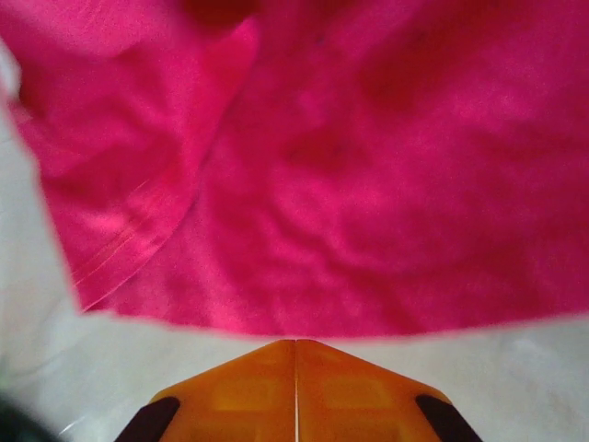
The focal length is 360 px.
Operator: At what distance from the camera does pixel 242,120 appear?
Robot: Close to 138 millimeters.
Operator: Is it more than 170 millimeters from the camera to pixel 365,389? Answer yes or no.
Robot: No.
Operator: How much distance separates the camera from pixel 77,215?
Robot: About 197 millimeters.
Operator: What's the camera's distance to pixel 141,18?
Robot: 150 millimeters or so.
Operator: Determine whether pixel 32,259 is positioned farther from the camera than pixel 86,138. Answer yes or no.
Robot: Yes.
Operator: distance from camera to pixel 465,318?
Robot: About 108 millimeters.
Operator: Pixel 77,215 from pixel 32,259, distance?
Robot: Approximately 87 millimeters.
